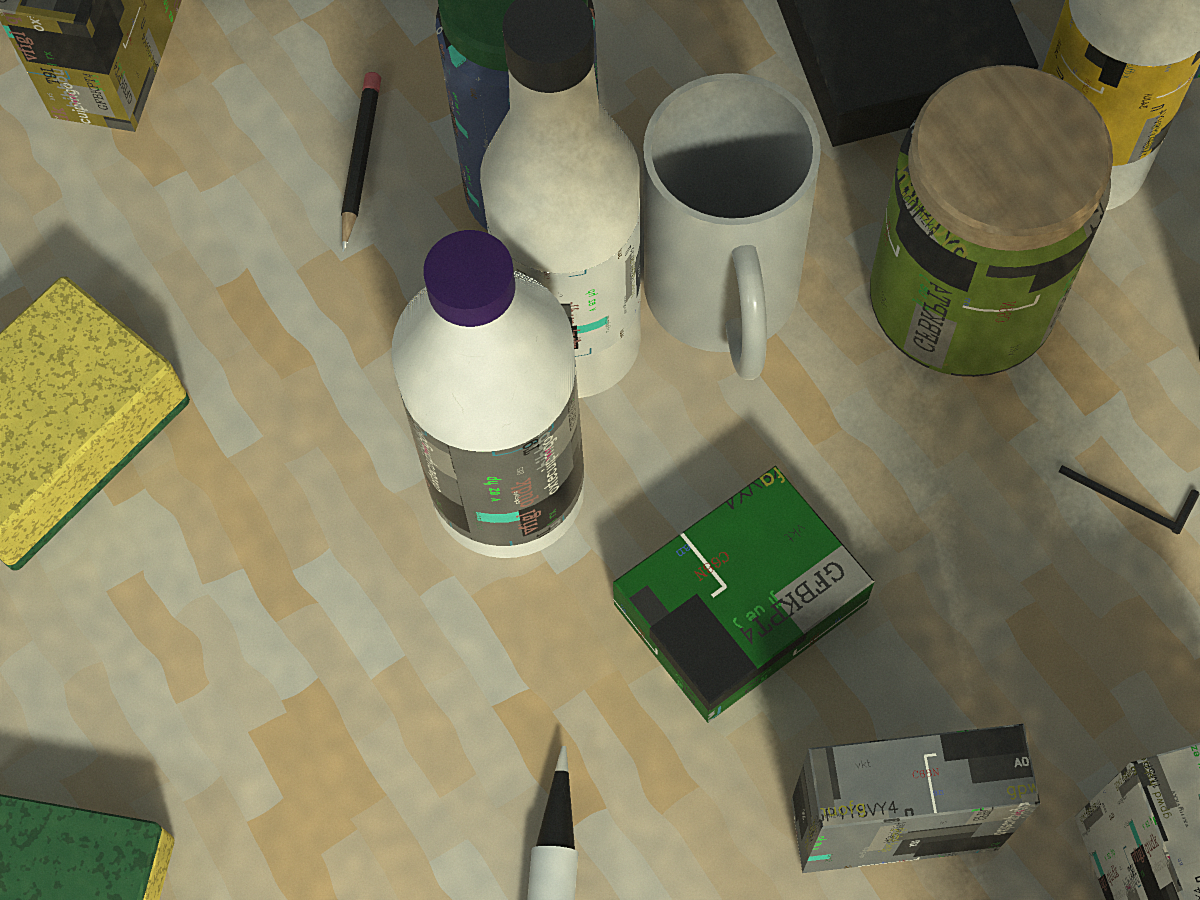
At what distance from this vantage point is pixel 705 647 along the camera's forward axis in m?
0.738

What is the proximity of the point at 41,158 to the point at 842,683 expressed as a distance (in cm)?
44.1

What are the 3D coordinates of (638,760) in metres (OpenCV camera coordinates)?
(0.016, 0.125, 0.752)

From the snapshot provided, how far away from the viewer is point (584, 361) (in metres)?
0.783

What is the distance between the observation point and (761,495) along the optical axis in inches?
30.04

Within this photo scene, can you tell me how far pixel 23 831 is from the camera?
0.718 meters

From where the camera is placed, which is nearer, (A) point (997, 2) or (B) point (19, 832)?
(B) point (19, 832)

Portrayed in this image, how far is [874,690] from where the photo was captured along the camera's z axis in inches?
29.98

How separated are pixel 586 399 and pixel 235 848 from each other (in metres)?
0.240

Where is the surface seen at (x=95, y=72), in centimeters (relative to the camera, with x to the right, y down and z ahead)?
(-22.5, -16.8, 83.1)

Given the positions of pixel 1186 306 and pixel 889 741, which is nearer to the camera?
pixel 889 741

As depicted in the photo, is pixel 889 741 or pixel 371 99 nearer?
pixel 889 741

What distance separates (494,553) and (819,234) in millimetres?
211

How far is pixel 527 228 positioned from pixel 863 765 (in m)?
0.229

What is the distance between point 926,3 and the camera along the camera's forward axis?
33.80 inches

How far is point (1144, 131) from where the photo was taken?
2.578 feet

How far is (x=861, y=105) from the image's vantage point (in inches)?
32.98

